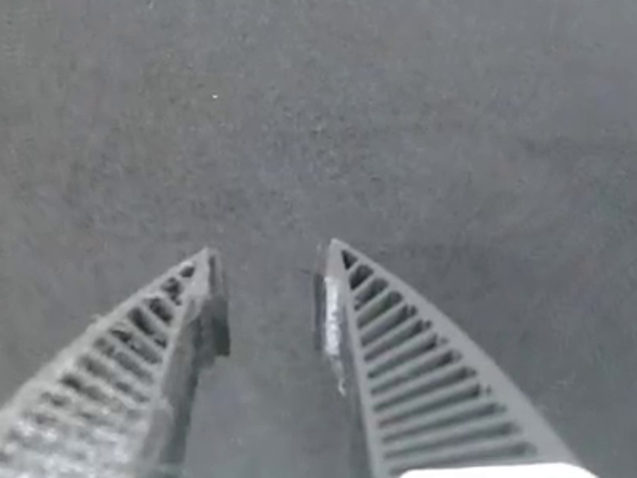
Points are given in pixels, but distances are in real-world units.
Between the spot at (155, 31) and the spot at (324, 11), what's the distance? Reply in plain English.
Straight-line distance, the spot at (155, 31) to the spot at (324, 11): 59 mm.
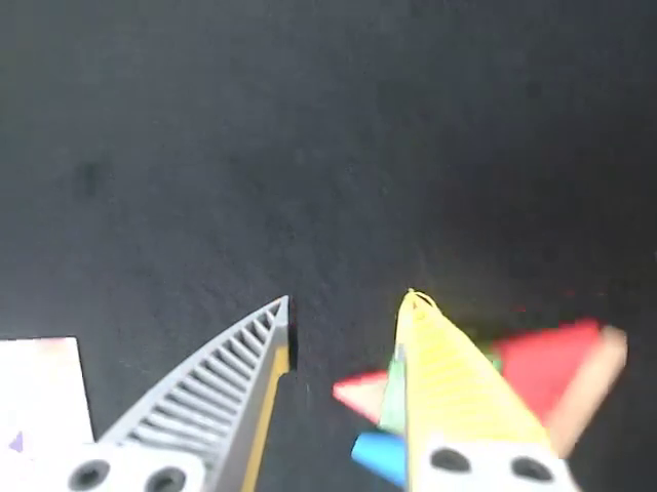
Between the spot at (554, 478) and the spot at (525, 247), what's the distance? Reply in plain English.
Straight-line distance, the spot at (554, 478) to the spot at (525, 247): 101 mm.
